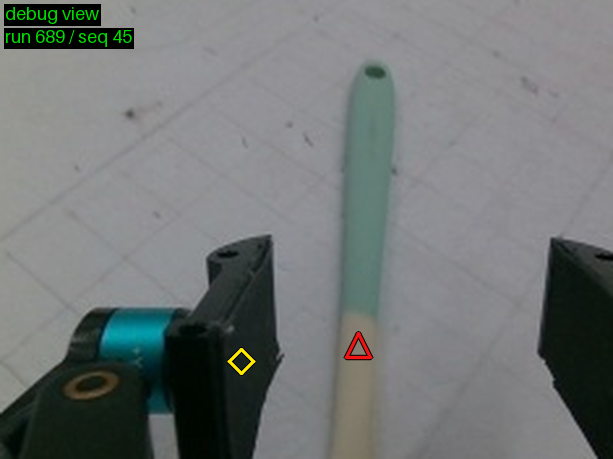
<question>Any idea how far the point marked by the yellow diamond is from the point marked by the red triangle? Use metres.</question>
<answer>approx. 0.073m</answer>
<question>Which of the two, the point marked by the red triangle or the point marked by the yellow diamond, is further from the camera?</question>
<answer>the point marked by the red triangle</answer>
